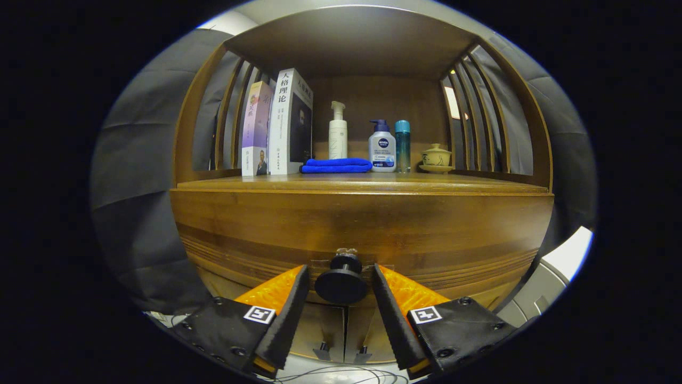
closer one? the saucer at pixel 436,169 / the spot at pixel 220,257
(A) the spot at pixel 220,257
(B) the saucer at pixel 436,169
(A)
Let me know the depth of the round black drawer knob at pixel 341,283.
(A) 0.062 meters
(B) 0.034 meters
(C) 0.113 meters
(C)
Checking: how far is the blue cap at pixel 381,126 from my camera right now?
(A) 0.194 meters
(B) 0.359 meters
(B)
Distance between the spot at pixel 308,169 and the saucer at pixel 436,169 please
(A) 0.599 meters
(B) 0.293 meters
(B)
which one closer to camera, the spot at pixel 463,94 or the spot at pixel 469,194?
(A) the spot at pixel 463,94
(B) the spot at pixel 469,194
(B)
The blue cap at pixel 381,126 and the round black drawer knob at pixel 341,283: distance?
(A) 0.367 meters
(B) 0.751 meters
(A)
How long would a straight line from the spot at pixel 380,158 to the spot at pixel 469,194 be?
(A) 0.557 meters
(B) 0.129 meters
(C) 0.268 meters
(C)
camera to the spot at pixel 298,226 longer than camera to the spot at pixel 308,169?
(A) Yes
(B) No
(B)
